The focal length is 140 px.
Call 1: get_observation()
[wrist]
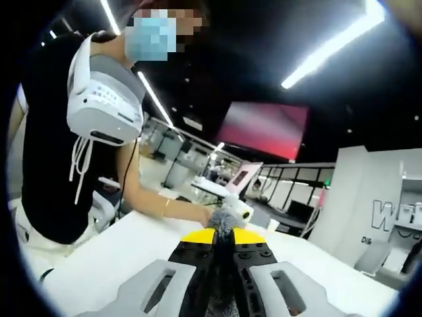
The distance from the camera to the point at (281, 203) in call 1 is 4.39 m.
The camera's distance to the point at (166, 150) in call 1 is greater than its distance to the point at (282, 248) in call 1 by 5.18 m.
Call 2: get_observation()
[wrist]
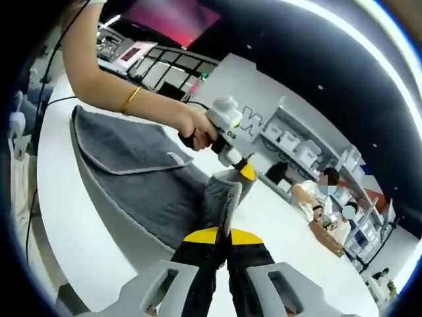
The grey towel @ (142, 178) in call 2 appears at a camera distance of 0.21 m.
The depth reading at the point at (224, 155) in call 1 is 6.37 m.
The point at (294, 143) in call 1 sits 0.66 m from the camera.
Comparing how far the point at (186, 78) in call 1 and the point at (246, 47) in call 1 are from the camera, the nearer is the point at (246, 47) in call 1.
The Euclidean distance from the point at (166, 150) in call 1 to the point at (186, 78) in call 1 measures 3.69 m.
